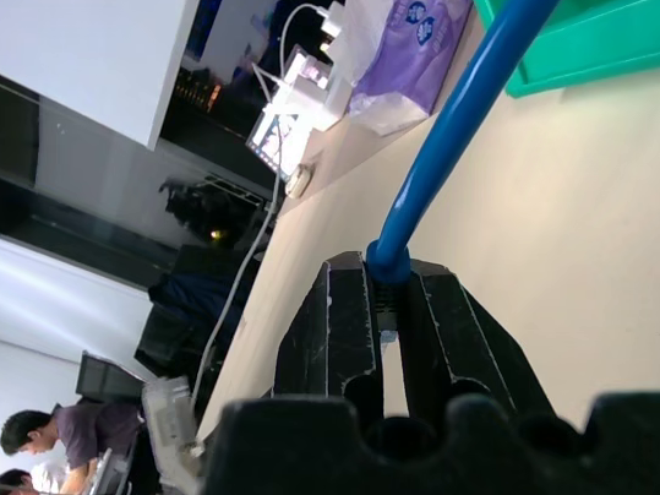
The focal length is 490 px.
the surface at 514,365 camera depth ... 7 cm.
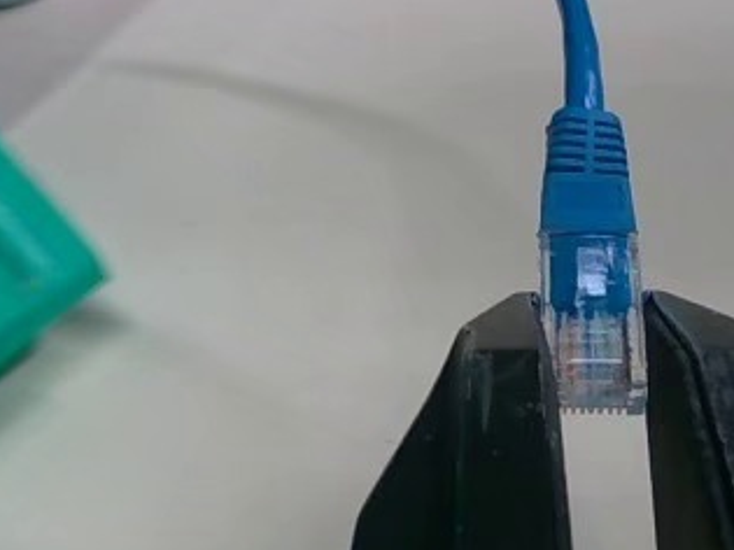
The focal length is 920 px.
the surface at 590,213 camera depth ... 11 cm.
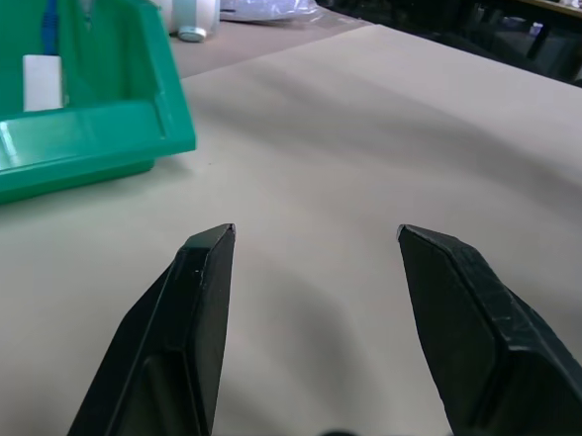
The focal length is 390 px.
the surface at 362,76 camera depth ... 38 cm.
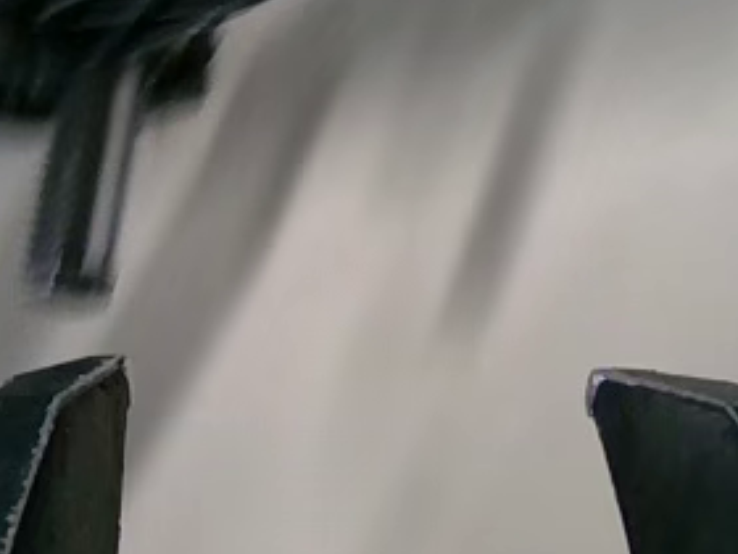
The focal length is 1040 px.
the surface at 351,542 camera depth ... 17 cm.
